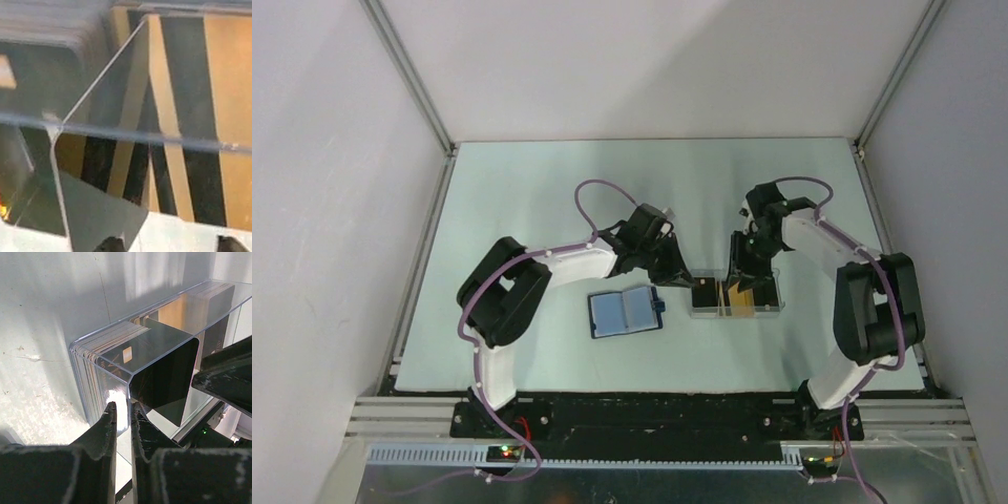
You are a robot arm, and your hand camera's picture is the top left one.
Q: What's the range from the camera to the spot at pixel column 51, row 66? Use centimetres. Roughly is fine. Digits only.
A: 15
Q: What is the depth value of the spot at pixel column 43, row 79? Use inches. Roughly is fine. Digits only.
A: 6
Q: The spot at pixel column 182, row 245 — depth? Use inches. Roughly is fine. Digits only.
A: 9
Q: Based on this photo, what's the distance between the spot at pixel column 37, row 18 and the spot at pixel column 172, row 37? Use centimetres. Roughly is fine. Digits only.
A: 4
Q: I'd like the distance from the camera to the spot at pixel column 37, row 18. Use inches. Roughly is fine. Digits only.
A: 6
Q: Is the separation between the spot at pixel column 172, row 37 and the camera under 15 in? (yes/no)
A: Yes.
